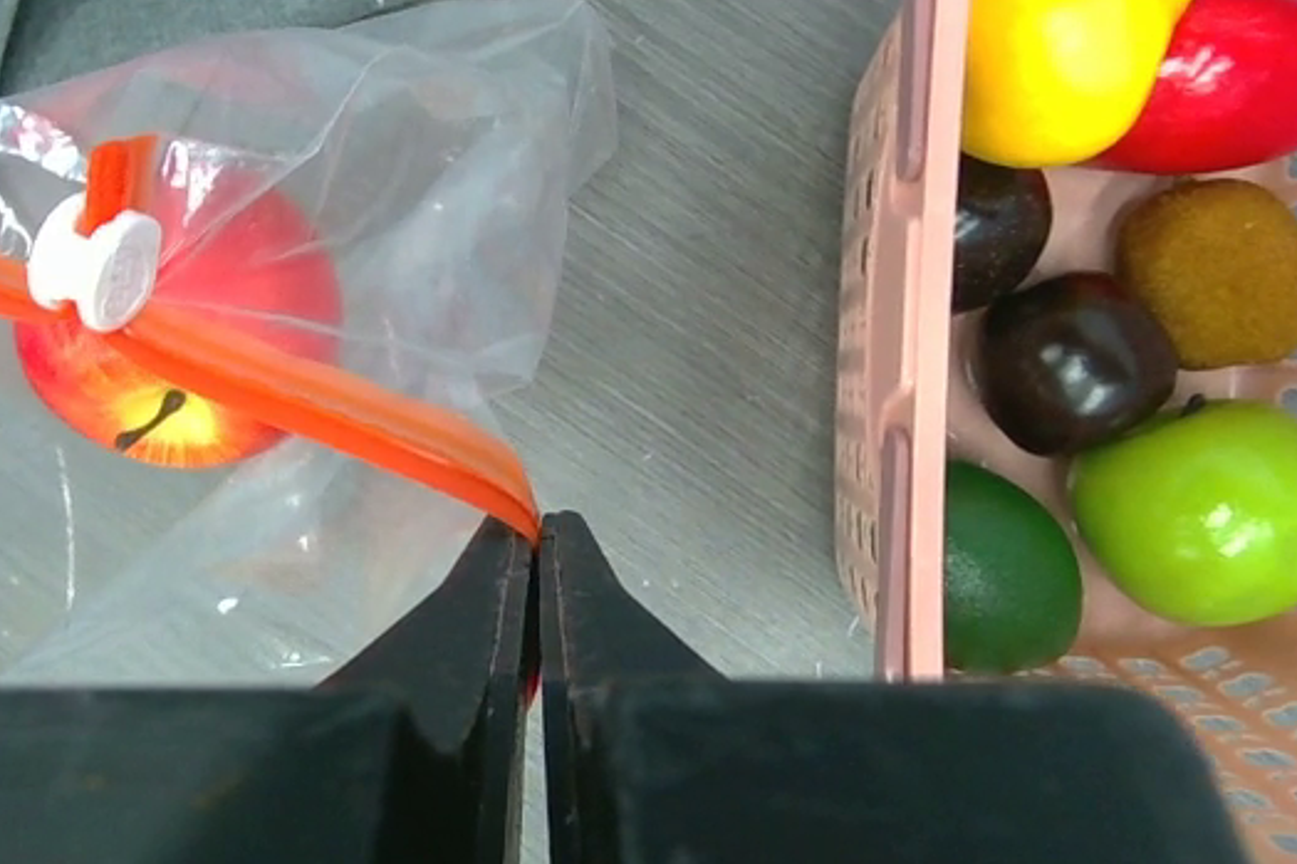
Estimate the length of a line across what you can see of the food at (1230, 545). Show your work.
True size: about 7.0 cm
Opposite edges: (1168, 416), (1265, 617)
Apparent size = sqrt((1265 - 1168)^2 + (617 - 416)^2) = 223 px
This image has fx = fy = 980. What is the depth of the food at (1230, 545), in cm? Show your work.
Distance = focal length * true size / apparent size = 980 * 7.0 / 223 = 30.8 cm
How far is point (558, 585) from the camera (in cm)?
10.8
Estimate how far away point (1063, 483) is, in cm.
36.1
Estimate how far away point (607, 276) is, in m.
0.39
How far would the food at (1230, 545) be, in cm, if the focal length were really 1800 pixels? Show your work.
Distance = focal length * true size / apparent size = 1800 * 7.0 / 223 = 56.5 cm
